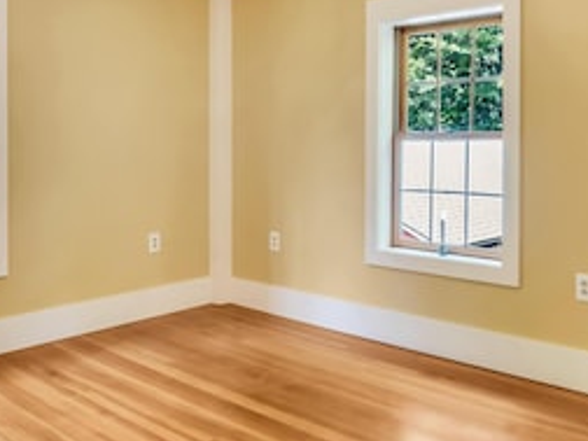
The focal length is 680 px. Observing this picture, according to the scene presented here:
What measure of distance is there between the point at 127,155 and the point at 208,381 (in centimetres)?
174

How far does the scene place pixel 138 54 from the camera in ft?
14.9

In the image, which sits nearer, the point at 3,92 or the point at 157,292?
the point at 3,92

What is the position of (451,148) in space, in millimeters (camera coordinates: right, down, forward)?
(926, -432, 3857)

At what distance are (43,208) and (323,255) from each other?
68.9 inches

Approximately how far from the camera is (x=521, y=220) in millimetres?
3436

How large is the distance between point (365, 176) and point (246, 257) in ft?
4.16

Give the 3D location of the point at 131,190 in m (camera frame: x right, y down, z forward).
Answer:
(-1.07, -0.23, 4.64)

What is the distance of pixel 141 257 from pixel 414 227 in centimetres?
188

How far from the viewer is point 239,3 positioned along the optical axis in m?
4.83

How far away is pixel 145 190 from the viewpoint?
185 inches

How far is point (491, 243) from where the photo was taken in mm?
3728

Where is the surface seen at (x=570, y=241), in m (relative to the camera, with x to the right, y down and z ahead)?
(1.37, 0.09, 3.28)

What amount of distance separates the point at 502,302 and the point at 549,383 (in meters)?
0.45

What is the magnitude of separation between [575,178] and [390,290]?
1341 millimetres

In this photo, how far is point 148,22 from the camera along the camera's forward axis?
4572 millimetres

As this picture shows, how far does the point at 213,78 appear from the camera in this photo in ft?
16.4

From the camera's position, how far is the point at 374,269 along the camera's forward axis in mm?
4187

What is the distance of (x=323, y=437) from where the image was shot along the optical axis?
9.60 ft
